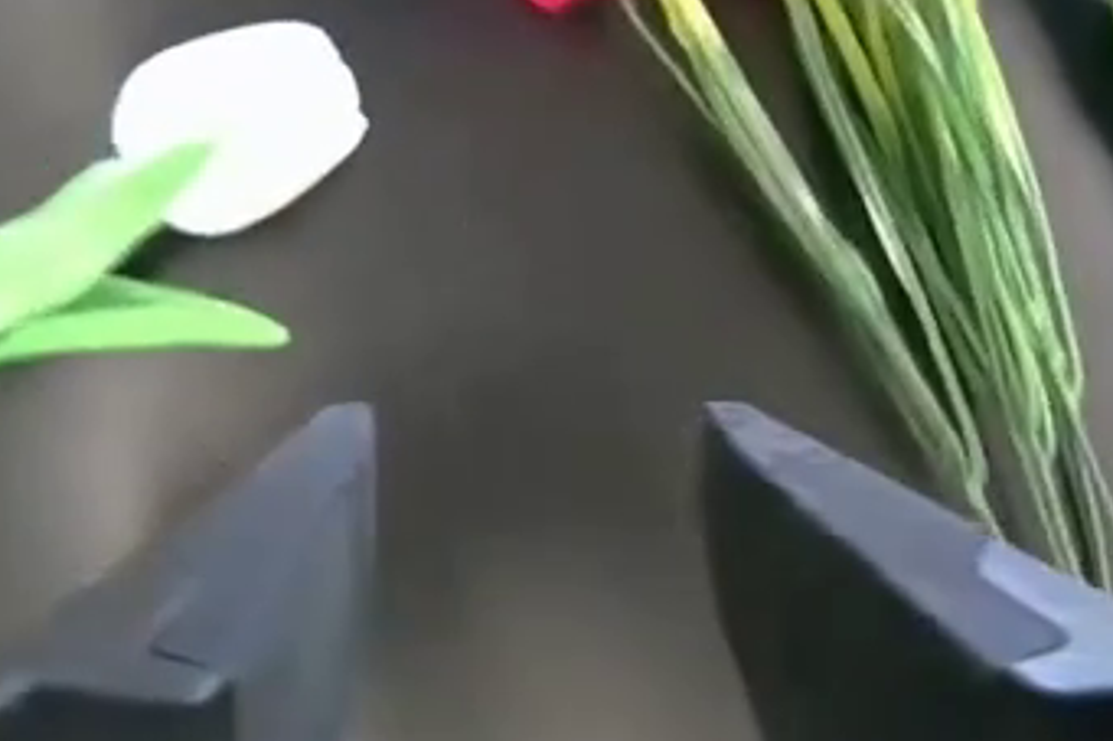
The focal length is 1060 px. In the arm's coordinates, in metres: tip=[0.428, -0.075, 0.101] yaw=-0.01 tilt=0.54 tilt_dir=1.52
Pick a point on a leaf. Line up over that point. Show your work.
Leaf: pixel (27, 266)
Where the gripper would land: (499, 462)
Gap right in the image ≈ -0.086 m
Gap up in the image ≈ 0.034 m
Image right, in the arm's axes = (cos(yaw), sin(yaw)) = (cos(-0.01), sin(-0.01)) = (1.000, -0.010)
Image up, in the arm's axes = (-sin(yaw), cos(yaw)) = (0.010, 1.000)
Move = gap right × image right + gap up × image up = -0.086 × (1.000, -0.010) + 0.034 × (0.010, 1.000) = (-0.086, 0.035) m
New position = tip + move = (0.428, -0.075) + (-0.086, 0.035) = (0.342, -0.040) m
Distance to move = √((-0.086)² + 0.035²) = 0.093 m
Lined up before the move (within 0.02 m)? 0.093 ≥ 0.02, so no
